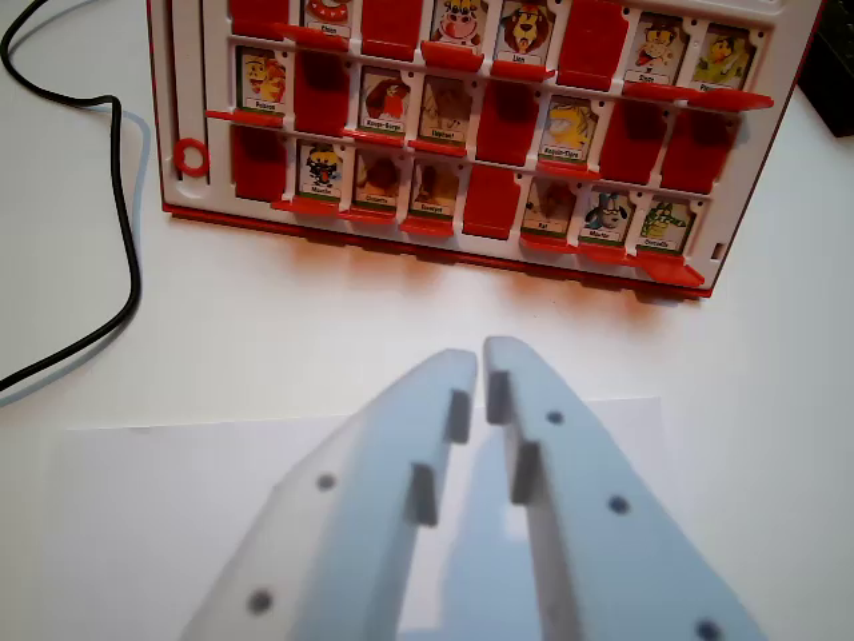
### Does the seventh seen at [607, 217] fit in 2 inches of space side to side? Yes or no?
Yes

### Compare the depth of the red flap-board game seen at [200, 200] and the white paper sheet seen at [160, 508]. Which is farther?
red flap-board game

